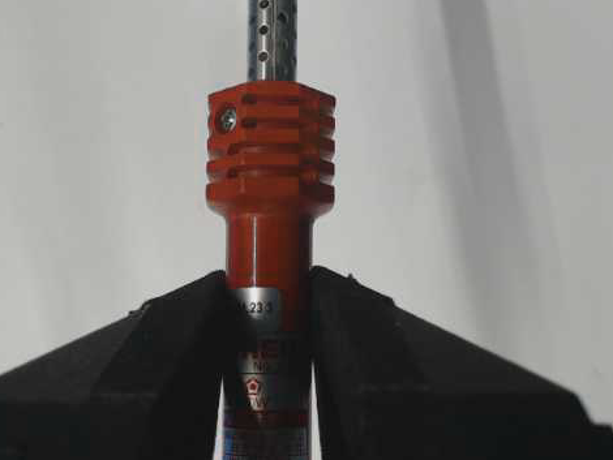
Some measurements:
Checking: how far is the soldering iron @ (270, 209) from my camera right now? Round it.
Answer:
approximately 15 cm
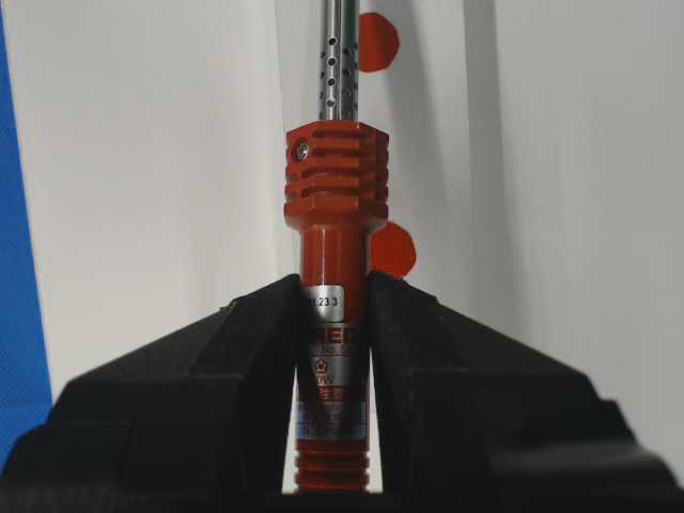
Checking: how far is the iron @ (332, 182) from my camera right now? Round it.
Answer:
approximately 15 cm
